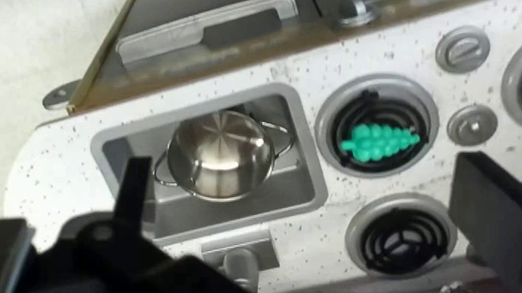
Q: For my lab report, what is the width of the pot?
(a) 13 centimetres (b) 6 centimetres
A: a
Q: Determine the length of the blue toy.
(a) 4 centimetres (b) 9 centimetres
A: b
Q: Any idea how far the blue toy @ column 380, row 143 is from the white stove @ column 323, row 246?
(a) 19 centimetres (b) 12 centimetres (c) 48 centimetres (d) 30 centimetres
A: a
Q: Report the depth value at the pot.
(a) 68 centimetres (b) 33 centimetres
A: a
